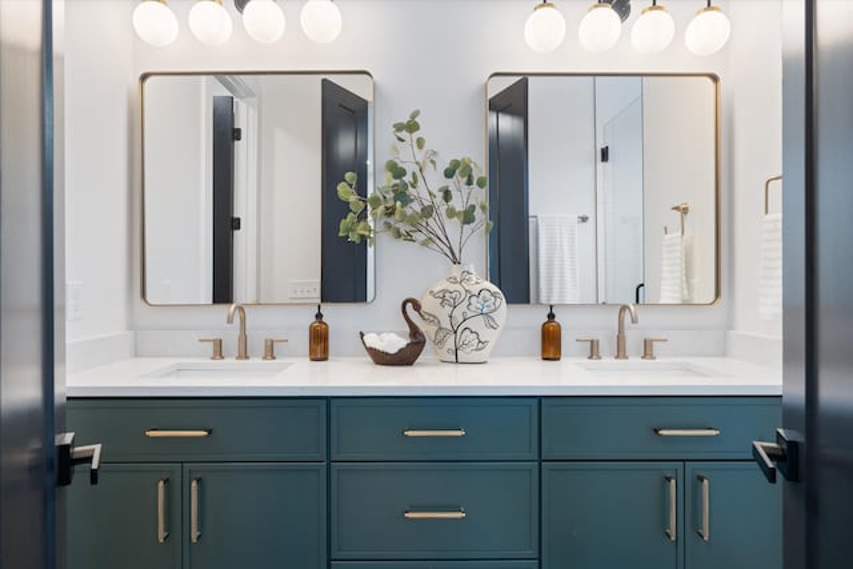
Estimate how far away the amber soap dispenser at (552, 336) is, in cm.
192.9
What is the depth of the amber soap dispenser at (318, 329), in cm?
191.7
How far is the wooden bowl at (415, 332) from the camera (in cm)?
178.7
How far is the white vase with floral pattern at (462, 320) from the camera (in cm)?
183.2
